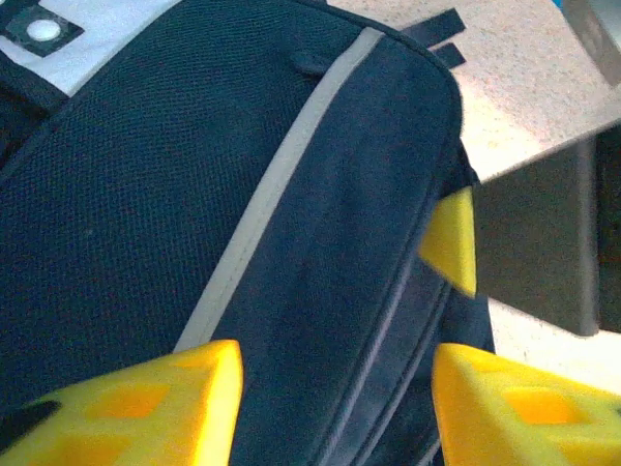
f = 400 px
How much farther forward along the gripper's axis is the yellow wedge near x=452, y=240 than the fingertips? Give it in cm. Round it. -> Looks like 5 cm.
sideways + vertical offset from gripper axis to the yellow wedge near x=452, y=240
Give it in cm. Round it. -> Go 4 cm right and 0 cm up.
